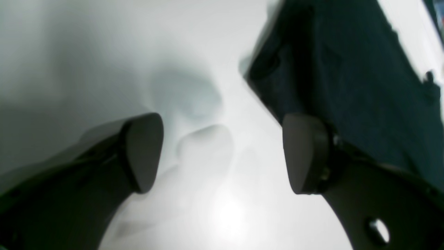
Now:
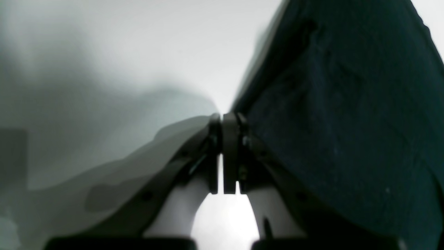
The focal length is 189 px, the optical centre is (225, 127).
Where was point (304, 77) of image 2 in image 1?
[288, 78]
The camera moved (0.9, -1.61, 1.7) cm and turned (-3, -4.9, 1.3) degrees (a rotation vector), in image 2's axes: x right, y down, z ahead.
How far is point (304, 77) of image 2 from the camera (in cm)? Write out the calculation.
In image 1: (288, 78)
Lens distortion: small
Corrected for the turn = (288, 78) rotated by (3, 4.9, -1.3) degrees = (306, 64)
Disparity in y = 64 - 77 = -13 px
Pixels from centre = 64 - 127 = -63 px
Depth = (focal length * move down - pixels from centre * move ahead) / disparity = (189 * (-1.61) - (-63) * 1.7) / (-13) = (-304.29 - (-107.1)) / (-13) = -197.19 / (-13) = 15.2 cm
